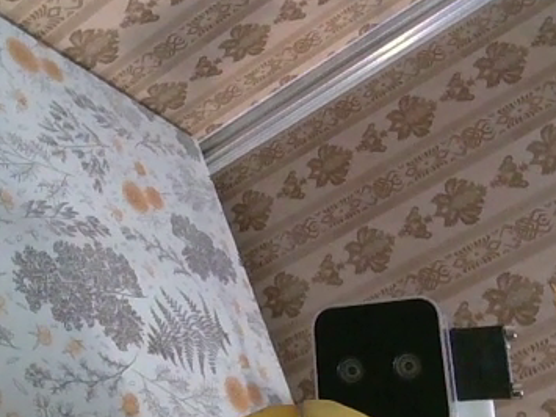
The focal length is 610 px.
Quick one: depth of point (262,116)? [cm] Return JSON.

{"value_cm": 92.0}

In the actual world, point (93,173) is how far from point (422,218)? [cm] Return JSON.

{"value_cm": 42.0}

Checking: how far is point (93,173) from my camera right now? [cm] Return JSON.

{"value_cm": 61.9}

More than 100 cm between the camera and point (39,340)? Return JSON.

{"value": false}

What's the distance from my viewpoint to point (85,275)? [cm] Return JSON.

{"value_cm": 52.4}

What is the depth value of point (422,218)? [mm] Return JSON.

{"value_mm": 800}

